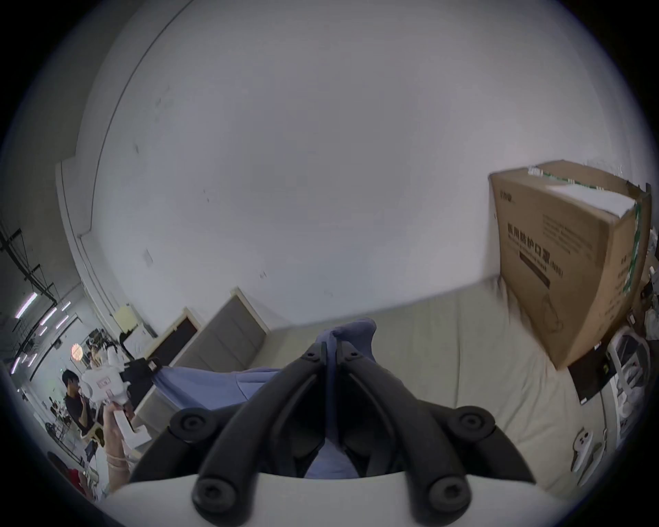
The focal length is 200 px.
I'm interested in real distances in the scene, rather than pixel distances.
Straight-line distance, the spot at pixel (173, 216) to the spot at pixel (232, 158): 28 inches.
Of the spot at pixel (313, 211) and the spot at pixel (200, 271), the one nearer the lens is the spot at pixel (313, 211).
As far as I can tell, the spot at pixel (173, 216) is 43 inches from the camera.
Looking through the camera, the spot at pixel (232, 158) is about 32 inches away.
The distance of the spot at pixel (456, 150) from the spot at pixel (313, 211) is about 27 inches.
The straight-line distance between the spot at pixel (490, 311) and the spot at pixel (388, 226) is 23 inches.
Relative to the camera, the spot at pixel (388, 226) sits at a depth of 32 inches.
